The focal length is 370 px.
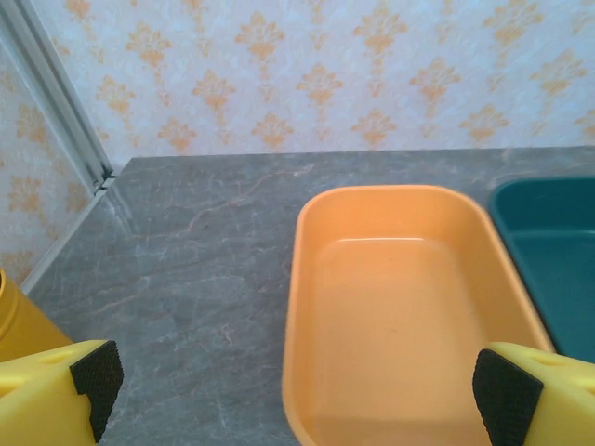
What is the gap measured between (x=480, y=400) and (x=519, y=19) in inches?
18.05

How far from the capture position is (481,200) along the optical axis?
426 mm

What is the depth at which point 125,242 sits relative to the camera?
426 millimetres

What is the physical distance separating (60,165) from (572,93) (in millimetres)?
685

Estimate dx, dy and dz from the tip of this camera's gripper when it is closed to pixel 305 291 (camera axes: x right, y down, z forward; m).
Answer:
(0.009, 0.022, 0.214)

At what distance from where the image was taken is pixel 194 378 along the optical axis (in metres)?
0.296

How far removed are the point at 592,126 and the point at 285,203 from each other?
1.349 feet

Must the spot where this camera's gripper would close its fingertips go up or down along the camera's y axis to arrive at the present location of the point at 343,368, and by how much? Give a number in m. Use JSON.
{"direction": "down", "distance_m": 0.080}

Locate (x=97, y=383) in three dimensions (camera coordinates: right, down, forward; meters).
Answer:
(-0.045, 0.037, 0.083)

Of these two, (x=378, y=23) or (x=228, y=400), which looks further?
(x=378, y=23)

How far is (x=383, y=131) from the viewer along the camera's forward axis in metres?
0.502

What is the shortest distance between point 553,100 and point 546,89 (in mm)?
20

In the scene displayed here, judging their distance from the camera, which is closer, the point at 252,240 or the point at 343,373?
the point at 343,373

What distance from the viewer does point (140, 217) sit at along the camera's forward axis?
457 millimetres

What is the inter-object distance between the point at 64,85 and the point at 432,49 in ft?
1.580

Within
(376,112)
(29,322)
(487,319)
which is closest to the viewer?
(29,322)

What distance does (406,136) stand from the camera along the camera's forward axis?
504 millimetres

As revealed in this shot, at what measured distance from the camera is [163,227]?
0.439 metres

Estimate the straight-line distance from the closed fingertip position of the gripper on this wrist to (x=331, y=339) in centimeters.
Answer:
22.5

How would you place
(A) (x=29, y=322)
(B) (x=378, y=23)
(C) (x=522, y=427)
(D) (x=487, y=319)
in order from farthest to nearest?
(B) (x=378, y=23)
(D) (x=487, y=319)
(A) (x=29, y=322)
(C) (x=522, y=427)

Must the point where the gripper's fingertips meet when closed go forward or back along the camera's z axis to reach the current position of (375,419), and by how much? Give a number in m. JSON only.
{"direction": "forward", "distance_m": 0.165}

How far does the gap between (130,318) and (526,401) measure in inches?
13.51

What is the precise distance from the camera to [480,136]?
49.3 centimetres

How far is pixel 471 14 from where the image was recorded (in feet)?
1.317

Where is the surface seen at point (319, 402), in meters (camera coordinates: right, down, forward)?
(0.020, 0.133, 0.270)

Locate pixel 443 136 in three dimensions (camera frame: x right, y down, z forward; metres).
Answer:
(0.206, -0.120, 0.498)

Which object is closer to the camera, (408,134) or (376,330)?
(376,330)
